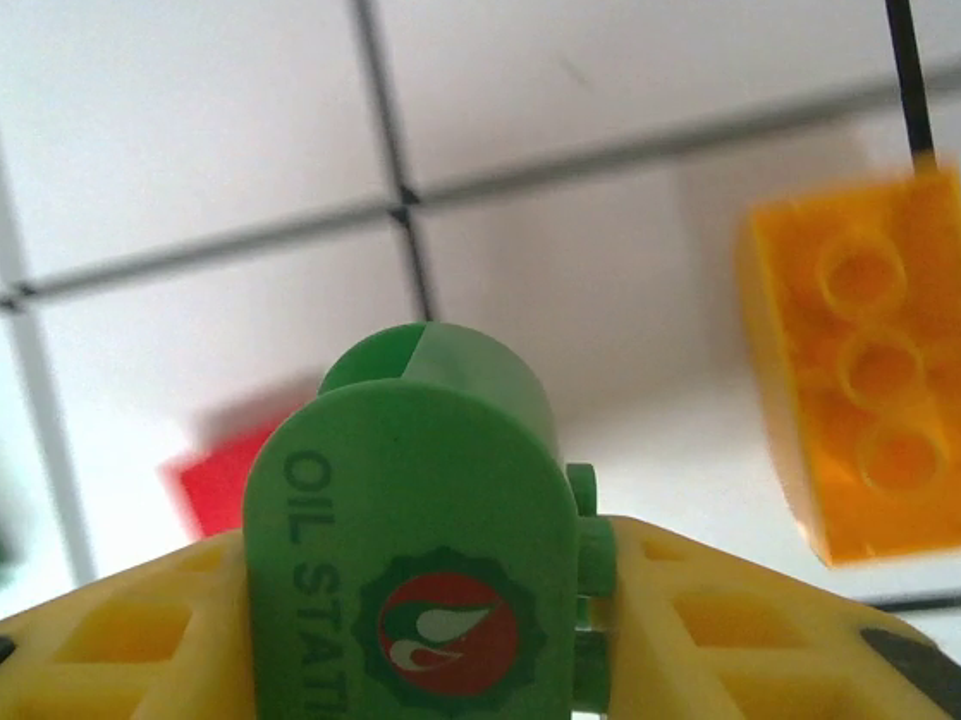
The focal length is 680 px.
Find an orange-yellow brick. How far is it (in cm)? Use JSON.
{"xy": [850, 274], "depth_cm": 11.4}
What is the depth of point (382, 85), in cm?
14.5
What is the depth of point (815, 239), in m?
0.11
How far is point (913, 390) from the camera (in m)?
0.11
